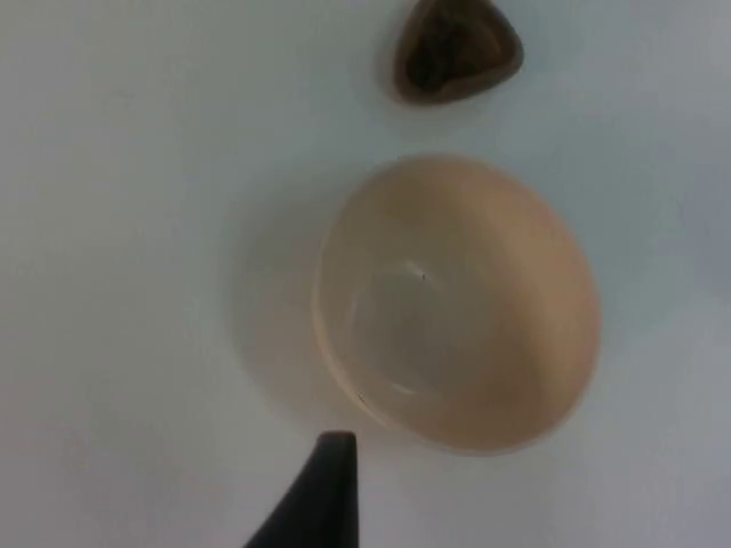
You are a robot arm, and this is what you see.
Checking: how far is the bowl at x=457, y=301 from my camera right now? Use cm. No need to be exact.
39 cm.
Distance from camera to the spot at pixel x=701, y=160: does it exceed 100 cm?
No.
Of the spot at pixel x=519, y=473 and the spot at pixel x=711, y=200, which one is farther from the camera?
The spot at pixel x=711, y=200.
depth from camera for the spot at pixel x=369, y=319
Use cm. No need to be exact.
37 cm.
What is the Euclidean distance between the spot at pixel x=94, y=489 and the bowl at x=457, y=301? Use cm. No need to be exact.
20 cm.
What is the depth value of the spot at pixel x=94, y=489? Use cm. No need to be exact.
30 cm.
